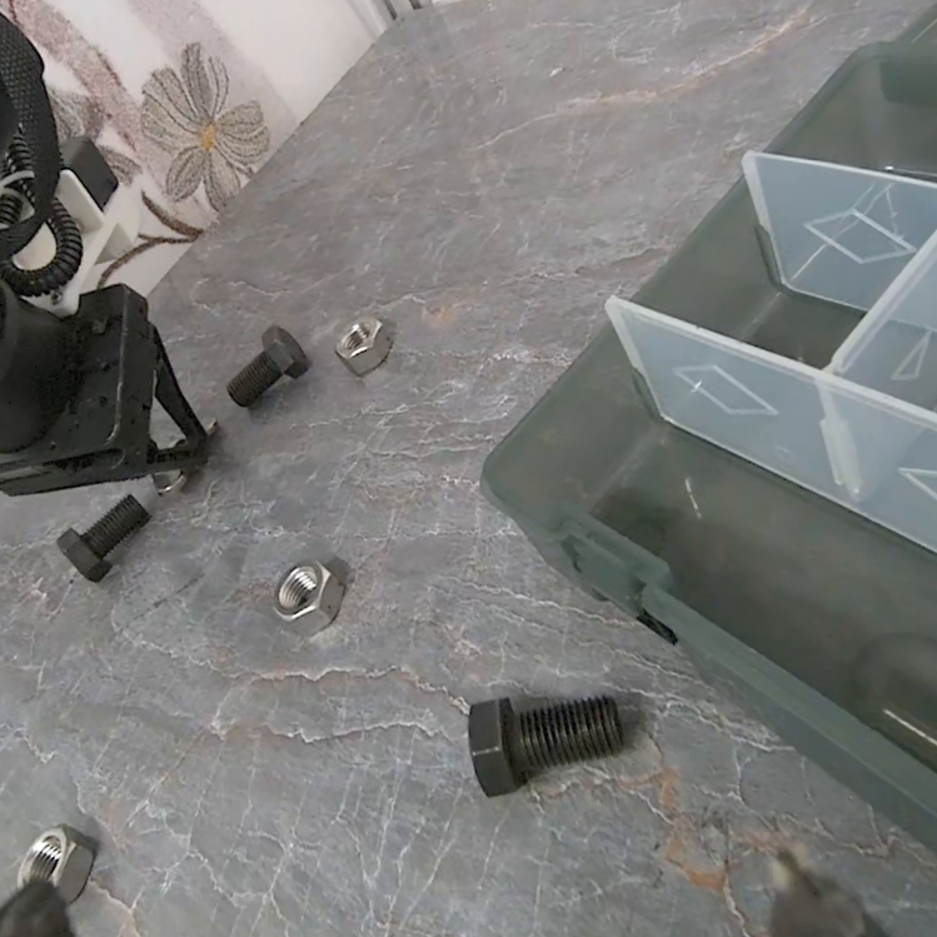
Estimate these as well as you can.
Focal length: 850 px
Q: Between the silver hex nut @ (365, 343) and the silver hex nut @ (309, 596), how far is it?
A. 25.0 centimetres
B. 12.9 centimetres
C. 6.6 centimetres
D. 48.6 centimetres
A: B
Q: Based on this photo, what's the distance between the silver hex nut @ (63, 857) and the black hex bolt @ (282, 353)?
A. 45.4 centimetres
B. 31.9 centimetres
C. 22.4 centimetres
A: C
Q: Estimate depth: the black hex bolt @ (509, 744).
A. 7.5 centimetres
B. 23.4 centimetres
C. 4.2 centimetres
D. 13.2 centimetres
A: B
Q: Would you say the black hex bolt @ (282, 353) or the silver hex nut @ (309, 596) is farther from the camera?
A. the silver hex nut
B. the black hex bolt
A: B
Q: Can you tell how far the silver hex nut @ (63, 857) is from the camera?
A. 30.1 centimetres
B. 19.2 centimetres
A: A
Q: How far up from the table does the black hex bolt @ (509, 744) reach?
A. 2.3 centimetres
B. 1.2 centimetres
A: A
